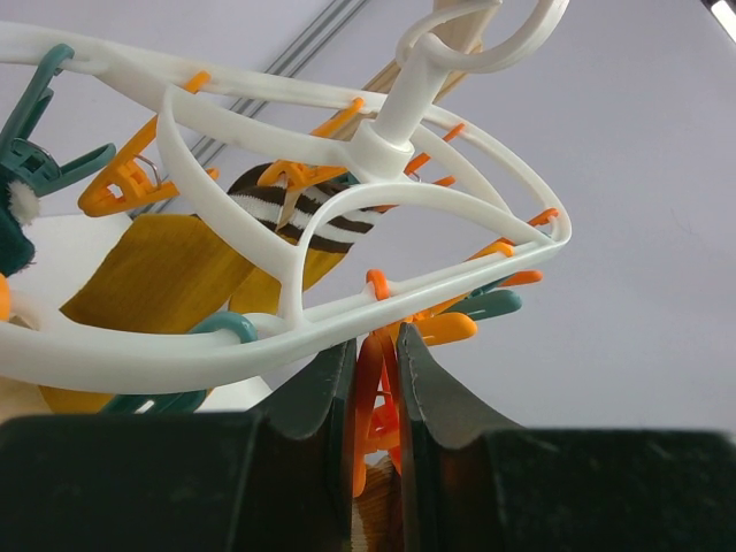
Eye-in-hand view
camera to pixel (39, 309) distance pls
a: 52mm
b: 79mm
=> b
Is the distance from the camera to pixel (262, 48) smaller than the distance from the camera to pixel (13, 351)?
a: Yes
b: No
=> b
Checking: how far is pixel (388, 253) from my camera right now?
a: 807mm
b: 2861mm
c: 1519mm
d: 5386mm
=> a
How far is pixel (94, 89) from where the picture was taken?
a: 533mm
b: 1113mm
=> a
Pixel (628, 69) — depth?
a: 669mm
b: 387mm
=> a
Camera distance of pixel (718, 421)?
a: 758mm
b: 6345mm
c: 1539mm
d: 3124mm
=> a
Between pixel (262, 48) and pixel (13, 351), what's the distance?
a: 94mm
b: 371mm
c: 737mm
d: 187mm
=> c
